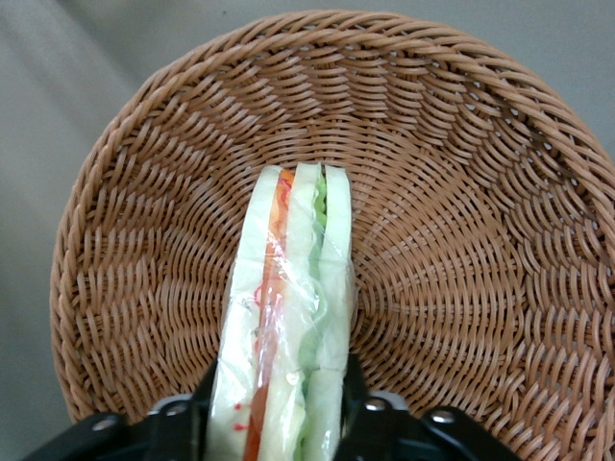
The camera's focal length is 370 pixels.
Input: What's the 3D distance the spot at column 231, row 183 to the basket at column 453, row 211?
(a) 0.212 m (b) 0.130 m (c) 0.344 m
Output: (b) 0.130 m
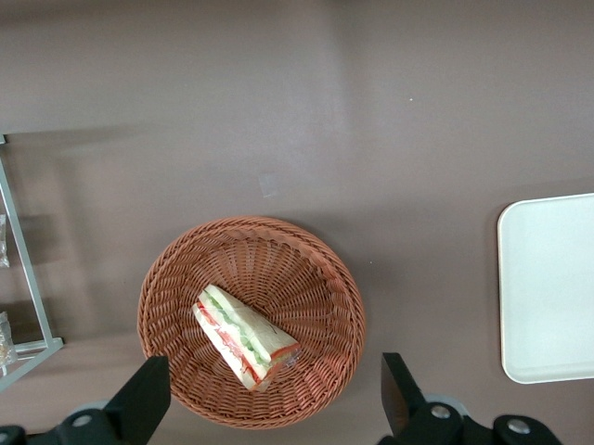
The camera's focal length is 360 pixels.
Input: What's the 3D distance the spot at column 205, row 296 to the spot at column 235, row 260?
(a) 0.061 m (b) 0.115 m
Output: (a) 0.061 m
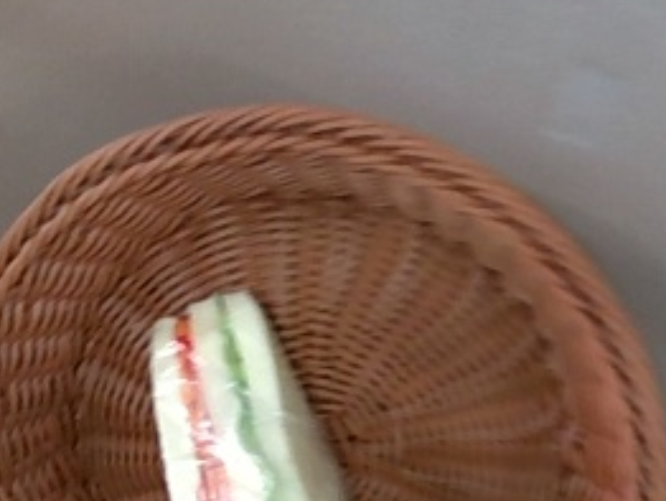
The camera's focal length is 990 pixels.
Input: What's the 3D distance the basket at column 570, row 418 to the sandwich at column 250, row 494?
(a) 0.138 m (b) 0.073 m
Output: (a) 0.138 m
